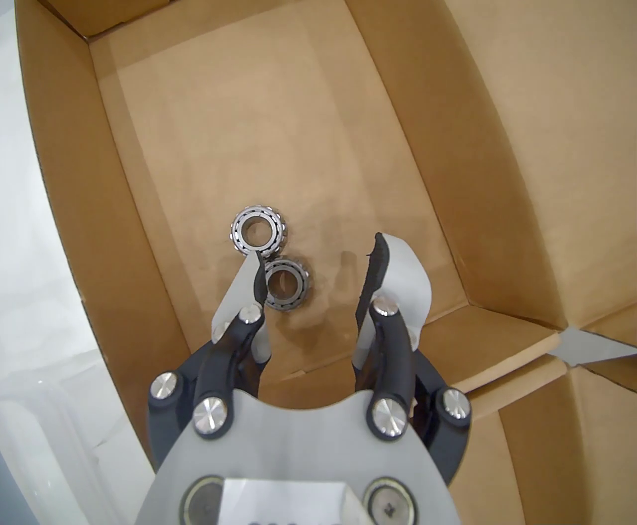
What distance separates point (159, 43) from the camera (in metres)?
0.17

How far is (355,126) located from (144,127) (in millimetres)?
151

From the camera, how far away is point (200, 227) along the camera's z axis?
16.6 centimetres

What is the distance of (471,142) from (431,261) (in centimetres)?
7.9

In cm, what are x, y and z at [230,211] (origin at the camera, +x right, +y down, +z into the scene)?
(-5.6, -2.9, 16.6)

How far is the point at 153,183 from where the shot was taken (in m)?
0.17

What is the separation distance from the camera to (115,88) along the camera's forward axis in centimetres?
16.6

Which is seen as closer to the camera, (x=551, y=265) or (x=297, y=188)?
(x=551, y=265)

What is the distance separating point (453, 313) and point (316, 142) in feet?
0.51

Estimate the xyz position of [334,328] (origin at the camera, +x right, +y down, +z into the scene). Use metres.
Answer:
(0.017, 0.054, 0.166)

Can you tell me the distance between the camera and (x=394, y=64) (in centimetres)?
14.5

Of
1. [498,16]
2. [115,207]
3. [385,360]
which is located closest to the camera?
[385,360]

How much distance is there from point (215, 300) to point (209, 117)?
129 millimetres

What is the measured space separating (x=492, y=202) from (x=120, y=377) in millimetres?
204

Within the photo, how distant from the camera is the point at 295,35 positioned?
0.540ft

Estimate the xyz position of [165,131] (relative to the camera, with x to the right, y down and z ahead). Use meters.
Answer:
(-0.103, -0.086, 0.166)

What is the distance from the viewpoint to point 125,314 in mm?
126

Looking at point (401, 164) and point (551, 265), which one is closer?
point (551, 265)

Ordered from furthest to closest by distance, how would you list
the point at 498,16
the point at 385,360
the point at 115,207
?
the point at 115,207, the point at 498,16, the point at 385,360

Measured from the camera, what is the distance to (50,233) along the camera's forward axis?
17.0 centimetres

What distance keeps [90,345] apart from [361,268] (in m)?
0.21

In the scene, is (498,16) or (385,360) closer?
(385,360)

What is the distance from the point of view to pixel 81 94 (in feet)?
0.49
